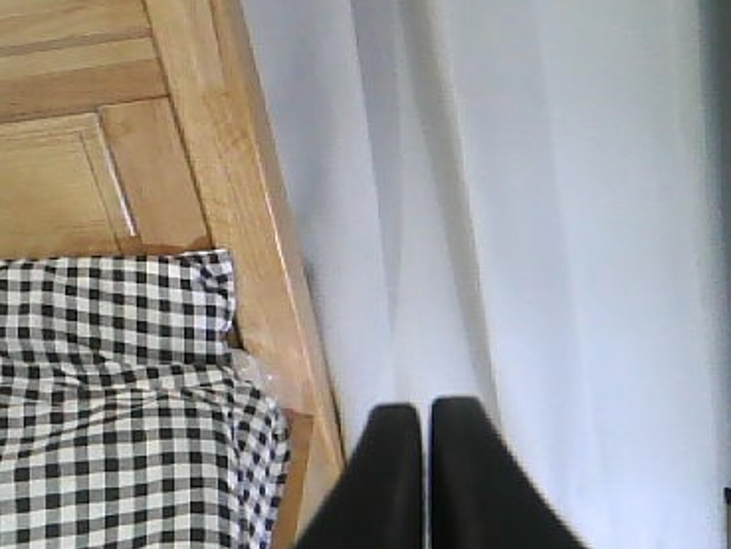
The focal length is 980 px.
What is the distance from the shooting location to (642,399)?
3.349 feet

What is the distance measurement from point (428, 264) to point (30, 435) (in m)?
0.403

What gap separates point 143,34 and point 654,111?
45.9 centimetres

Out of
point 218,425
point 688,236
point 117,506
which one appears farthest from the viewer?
point 688,236

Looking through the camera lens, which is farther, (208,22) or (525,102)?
(525,102)

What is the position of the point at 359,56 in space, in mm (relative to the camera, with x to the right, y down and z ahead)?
(-6, -209, 931)

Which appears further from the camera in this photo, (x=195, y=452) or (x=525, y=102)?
(x=525, y=102)

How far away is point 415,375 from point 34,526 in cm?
42.6

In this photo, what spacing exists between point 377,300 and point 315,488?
195 millimetres

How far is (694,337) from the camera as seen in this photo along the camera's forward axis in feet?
3.238

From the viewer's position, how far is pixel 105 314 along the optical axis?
2.861 ft

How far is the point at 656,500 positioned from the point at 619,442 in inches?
3.36

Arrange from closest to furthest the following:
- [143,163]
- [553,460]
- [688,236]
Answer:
1. [143,163]
2. [688,236]
3. [553,460]

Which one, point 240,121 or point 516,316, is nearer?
point 240,121

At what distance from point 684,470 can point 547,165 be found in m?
0.378

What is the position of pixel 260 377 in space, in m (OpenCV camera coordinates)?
(-0.097, 0.095, 0.923)

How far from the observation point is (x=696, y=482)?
105.8cm

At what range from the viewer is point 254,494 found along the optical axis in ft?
2.635

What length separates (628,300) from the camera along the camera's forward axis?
0.978 meters

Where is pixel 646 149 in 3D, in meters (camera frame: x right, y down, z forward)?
(0.265, -0.118, 0.910)

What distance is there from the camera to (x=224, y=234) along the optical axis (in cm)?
87.9

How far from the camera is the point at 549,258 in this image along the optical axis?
3.147ft

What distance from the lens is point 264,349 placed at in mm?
935
